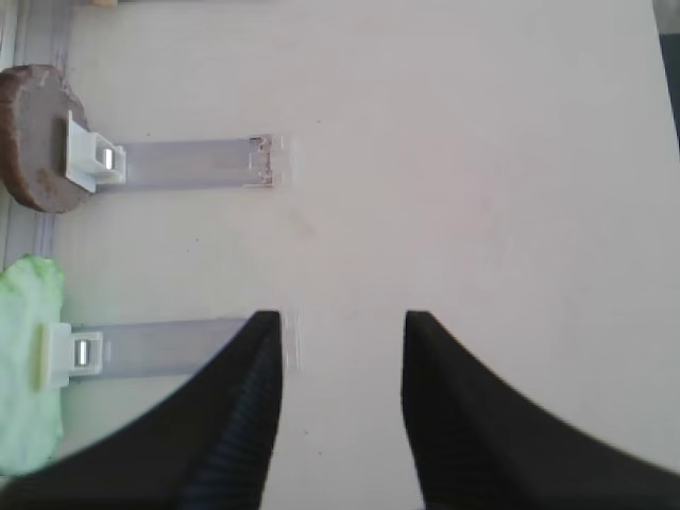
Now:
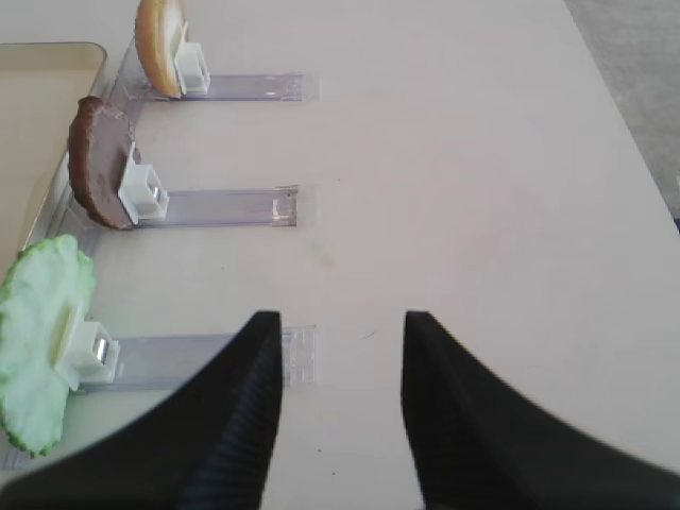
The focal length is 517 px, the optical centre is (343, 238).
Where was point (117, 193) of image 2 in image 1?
[64, 175]
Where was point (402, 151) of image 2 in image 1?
[389, 77]
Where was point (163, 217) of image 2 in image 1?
[122, 179]
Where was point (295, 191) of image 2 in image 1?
[269, 143]
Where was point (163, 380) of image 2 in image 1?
[150, 368]
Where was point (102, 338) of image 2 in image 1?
[82, 341]
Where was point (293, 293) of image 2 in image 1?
[272, 269]
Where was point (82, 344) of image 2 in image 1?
[63, 362]
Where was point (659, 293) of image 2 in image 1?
[645, 261]
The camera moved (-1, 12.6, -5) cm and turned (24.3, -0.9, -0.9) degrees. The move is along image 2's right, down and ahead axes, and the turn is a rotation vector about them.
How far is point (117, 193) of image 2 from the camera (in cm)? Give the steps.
Same point in image 1: (64, 175)
Lens distortion: small
With the camera's turn undone = (64, 175) rotated by (-24.3, 0.9, 0.9) degrees = (63, 395)
Disparity in y = 395 − 193 = 202 px
Pixels from centre = 395 − 238 = 157 px
Depth = (focal length × move down − pixels from centre × move ahead) / disparity = (517 × 12.6 − 157 × (-5)) / 202 = (6514.2 − (-785)) / 202 = 7299.2 / 202 = 36.1 cm
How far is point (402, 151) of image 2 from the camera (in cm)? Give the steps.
Same point in image 1: (389, 77)
Lens distortion: small
With the camera's turn undone = (389, 77) rotated by (-24.3, 0.9, 0.9) degrees = (396, 302)
Disparity in y = 302 − 151 = 151 px
Pixels from centre = 302 − 238 = 64 px
Depth = (focal length × move down − pixels from centre × move ahead) / disparity = (517 × 12.6 − 64 × (-5)) / 151 = (6514.2 − (-320)) / 151 = 6834.2 / 151 = 45.3 cm
